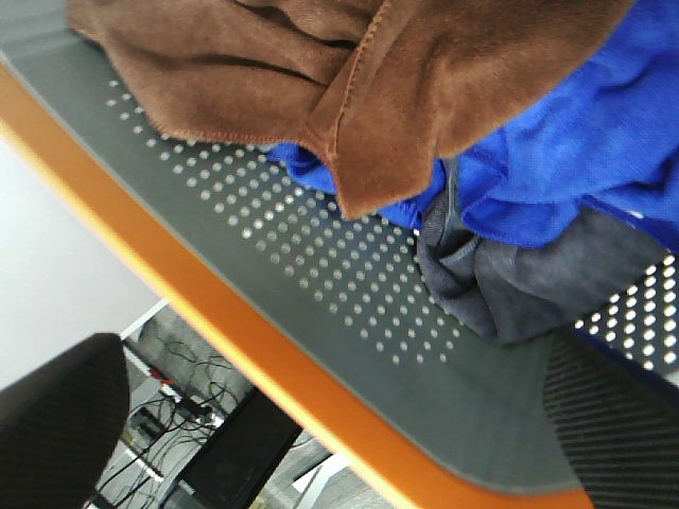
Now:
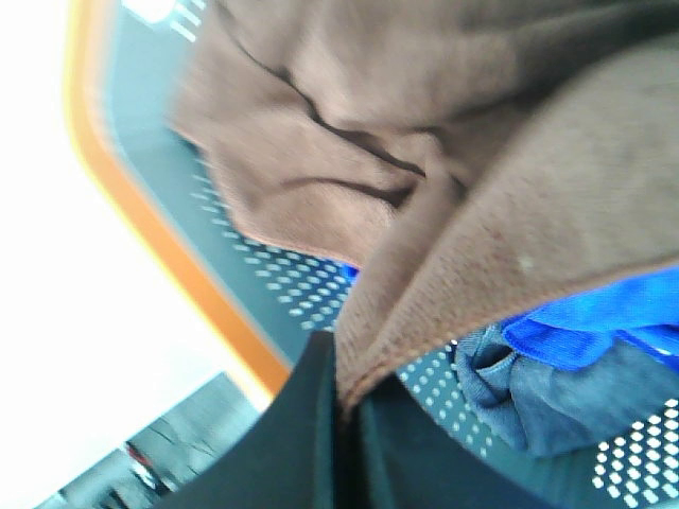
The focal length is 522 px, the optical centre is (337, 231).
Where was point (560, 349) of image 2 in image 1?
[523, 226]
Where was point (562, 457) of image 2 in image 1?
[536, 338]
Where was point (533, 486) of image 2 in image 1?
[503, 371]
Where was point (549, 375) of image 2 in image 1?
[514, 256]
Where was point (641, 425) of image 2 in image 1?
[617, 298]
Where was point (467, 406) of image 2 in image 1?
[431, 299]
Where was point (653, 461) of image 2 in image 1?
[629, 334]
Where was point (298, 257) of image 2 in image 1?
[233, 160]
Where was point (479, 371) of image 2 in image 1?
[442, 261]
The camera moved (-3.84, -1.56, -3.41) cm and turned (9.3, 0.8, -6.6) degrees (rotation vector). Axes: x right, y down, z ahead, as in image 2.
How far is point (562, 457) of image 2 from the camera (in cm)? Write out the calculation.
In image 1: (536, 338)
Lens distortion: small
With the camera's turn undone = (536, 338) rotated by (-9.3, -0.8, 6.6) degrees = (519, 453)
Disparity in x = 519 - 562 = -43 px
Pixels from centre = 519 - 337 = 182 px
Depth = (focal length * move right - pixels from centre * move ahead) / disparity = (522 * (-3.84) - 182 * (-3.41)) / (-43) = (-2004.48 - (-620.62)) / (-43) = -1383.86 / (-43) = 32.2 cm
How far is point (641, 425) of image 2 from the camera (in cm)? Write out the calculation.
In image 1: (617, 298)
Lens distortion: small
With the camera's turn undone = (617, 298) rotated by (-9.3, -0.8, 6.6) degrees = (604, 419)
Disparity in x = 604 - 641 = -37 px
Pixels from centre = 604 - 337 = 267 px
Depth = (focal length * move right - pixels from centre * move ahead) / disparity = (522 * (-3.84) - 267 * (-3.41)) / (-37) = (-2004.48 - (-910.47)) / (-37) = -1094.01 / (-37) = 29.6 cm
